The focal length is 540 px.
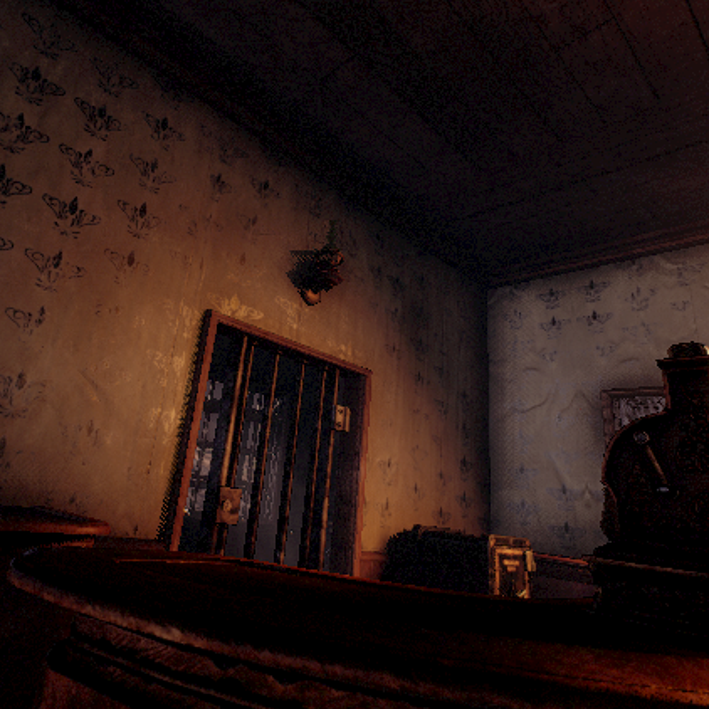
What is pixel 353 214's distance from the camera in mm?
4772

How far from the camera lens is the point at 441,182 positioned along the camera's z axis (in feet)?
15.7

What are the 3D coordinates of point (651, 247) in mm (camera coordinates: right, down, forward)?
(2798, -1043, 5383)

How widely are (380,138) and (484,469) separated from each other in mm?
3541

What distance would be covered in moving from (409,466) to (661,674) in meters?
4.20

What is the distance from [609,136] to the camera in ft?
13.5

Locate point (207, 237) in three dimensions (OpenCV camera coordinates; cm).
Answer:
(-100, -80, 351)

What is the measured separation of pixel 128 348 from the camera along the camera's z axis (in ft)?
9.87

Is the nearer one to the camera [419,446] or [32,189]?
[32,189]

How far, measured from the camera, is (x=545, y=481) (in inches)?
221

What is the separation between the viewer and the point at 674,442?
133cm

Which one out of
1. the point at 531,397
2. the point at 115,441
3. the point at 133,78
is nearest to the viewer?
the point at 115,441

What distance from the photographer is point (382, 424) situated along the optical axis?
4713mm

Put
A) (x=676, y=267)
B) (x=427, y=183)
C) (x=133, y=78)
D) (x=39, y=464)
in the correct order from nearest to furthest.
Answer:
(x=39, y=464) < (x=133, y=78) < (x=427, y=183) < (x=676, y=267)

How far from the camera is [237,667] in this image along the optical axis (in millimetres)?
834

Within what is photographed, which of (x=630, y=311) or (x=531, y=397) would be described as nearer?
(x=630, y=311)

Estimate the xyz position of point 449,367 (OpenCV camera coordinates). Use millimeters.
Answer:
(943, 105, 5659)

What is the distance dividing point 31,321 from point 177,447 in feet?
3.63

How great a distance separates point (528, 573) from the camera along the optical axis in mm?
4500

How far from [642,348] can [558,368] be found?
2.53ft

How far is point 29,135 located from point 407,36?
2336mm

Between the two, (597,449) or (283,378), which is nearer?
(597,449)

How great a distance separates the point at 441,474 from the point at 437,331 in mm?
1376
